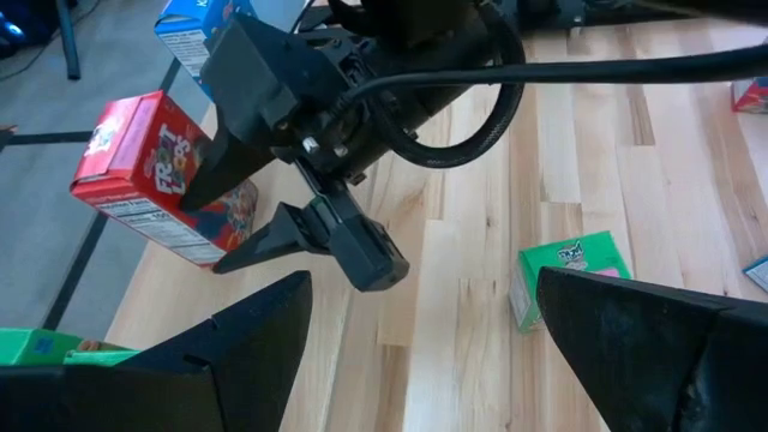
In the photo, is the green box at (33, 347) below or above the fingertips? below
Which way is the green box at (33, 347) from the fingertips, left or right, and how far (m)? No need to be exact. left 0.18
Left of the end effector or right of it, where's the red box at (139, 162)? left
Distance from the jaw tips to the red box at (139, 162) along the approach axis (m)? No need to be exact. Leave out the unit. 0.12
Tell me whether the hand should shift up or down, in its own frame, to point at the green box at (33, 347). down
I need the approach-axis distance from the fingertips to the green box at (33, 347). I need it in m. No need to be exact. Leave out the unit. 0.05
